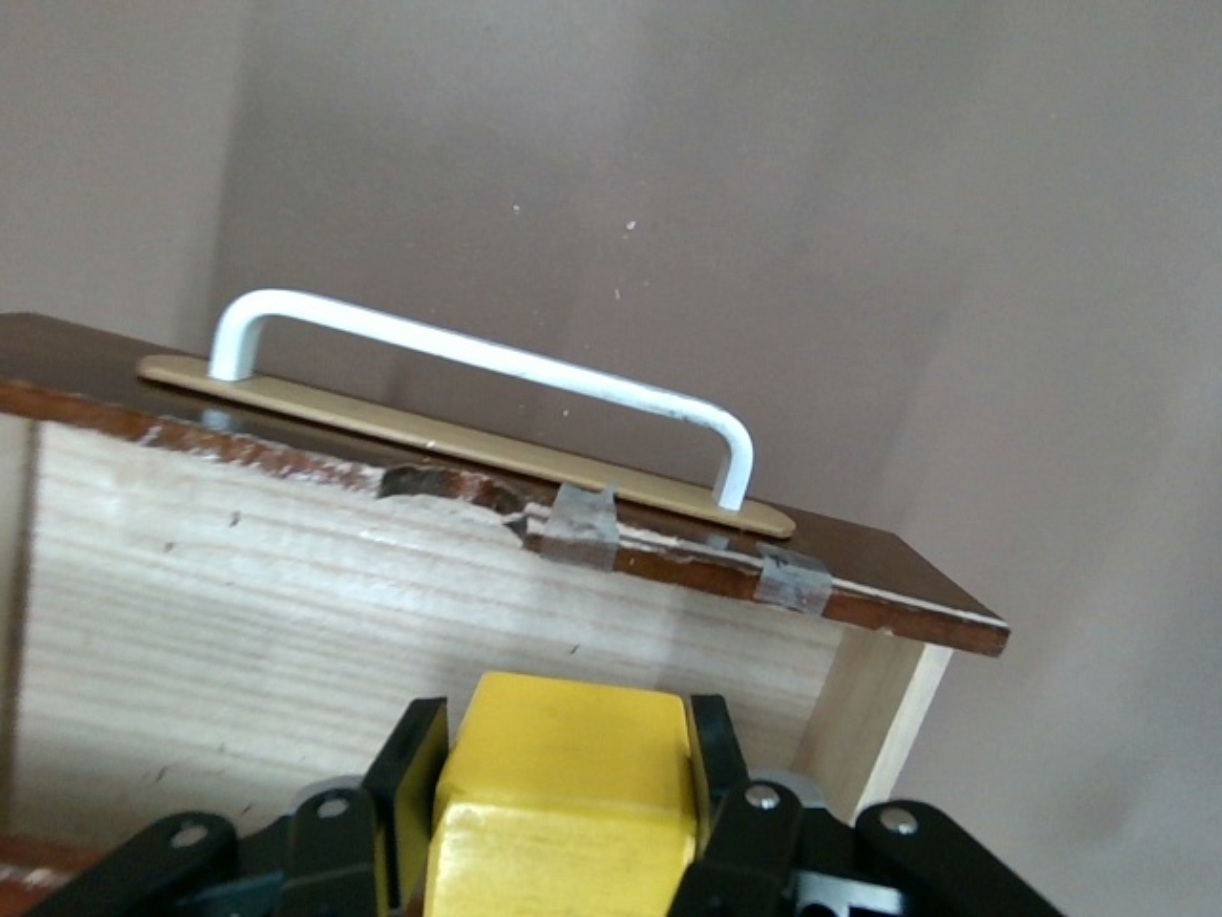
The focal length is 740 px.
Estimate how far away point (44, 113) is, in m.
0.325
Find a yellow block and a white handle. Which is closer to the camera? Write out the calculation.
Yellow block: pixel (566, 810), depth ≈ 13.1 cm
White handle: pixel (235, 344), depth ≈ 21.4 cm
Comparison: 13.1 < 21.4
Closer: yellow block
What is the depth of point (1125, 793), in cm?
46.5
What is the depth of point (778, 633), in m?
0.277
